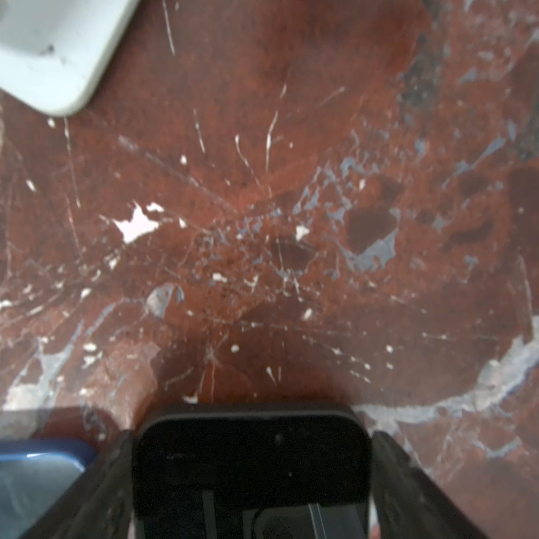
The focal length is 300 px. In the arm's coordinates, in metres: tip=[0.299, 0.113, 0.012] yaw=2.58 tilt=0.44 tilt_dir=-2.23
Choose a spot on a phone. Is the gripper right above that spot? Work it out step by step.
Phone: at (243, 472)
Spot straight below the gripper: (252, 444)
Offset right in the picture ≈ -0.003 m
Offset up in the picture ≈ -0.006 m
Picture right, in the arm's axes = (cos(yaw), sin(yaw)) = (cos(2.58), sin(2.58)) = (-0.846, 0.533)
Picture up, in the arm's axes = (-sin(yaw), cos(yaw)) = (-0.533, -0.846)
Move = offset right * picture right + offset up * picture up = -0.003 * (-0.846, 0.533) + (-0.006) * (-0.533, -0.846) = (0.006, 0.003) m
Goal = tip + move = (0.299, 0.113) + (0.006, 0.003) = (0.305, 0.116) m
Distance to move = sqrt(0.006^2 + 0.003^2) = 0.007 m
Lined up (within 0.02 m)? 0.007 < 0.02, so yes
